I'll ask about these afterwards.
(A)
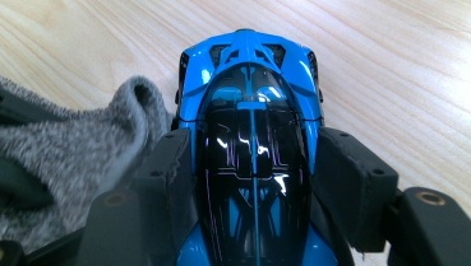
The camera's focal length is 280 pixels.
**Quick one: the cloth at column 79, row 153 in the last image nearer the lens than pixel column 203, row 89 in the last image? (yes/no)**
Yes.

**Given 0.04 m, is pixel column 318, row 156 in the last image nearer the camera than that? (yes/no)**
No.

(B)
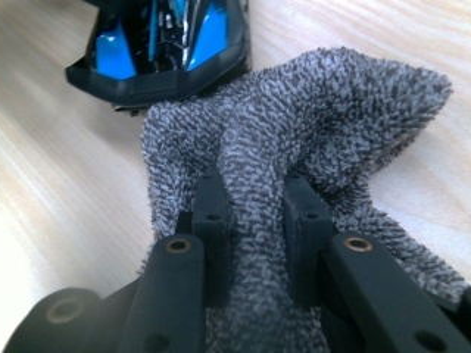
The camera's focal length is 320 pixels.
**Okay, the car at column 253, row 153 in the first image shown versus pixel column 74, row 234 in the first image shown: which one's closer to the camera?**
Pixel column 74, row 234 in the first image shown.

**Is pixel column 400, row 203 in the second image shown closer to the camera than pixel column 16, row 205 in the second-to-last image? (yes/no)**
No.

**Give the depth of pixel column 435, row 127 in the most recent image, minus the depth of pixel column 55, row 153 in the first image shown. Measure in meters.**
0.032 m.

